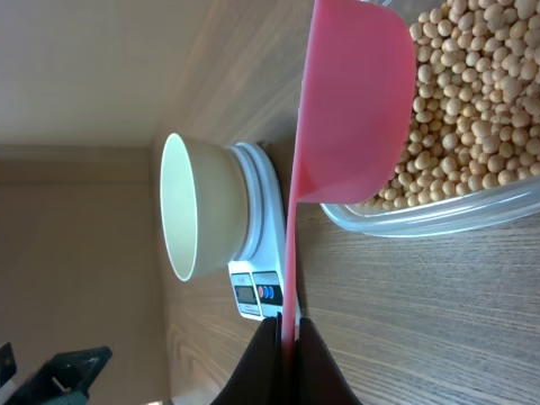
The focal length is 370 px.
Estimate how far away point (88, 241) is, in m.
1.066
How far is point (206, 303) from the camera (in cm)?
70.1
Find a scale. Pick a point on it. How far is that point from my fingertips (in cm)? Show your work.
Where the fingertips would meet: at (288, 335), depth ≈ 9.5 cm
Scale: at (255, 266), depth ≈ 43.1 cm
Ahead = object depth - fingertip depth = 43.1 - 9.5 = 33.6 cm
Right of the fingertips ≈ -3.8 cm
Down from the fingertips ≈ 4.1 cm
Distance = √(ahead² + right² + down²) = √(33.6² + (-3.8)² + 4.1²) = 34.1 cm
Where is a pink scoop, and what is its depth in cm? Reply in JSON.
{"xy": [358, 78], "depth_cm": 10.7}
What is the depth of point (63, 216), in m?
1.046
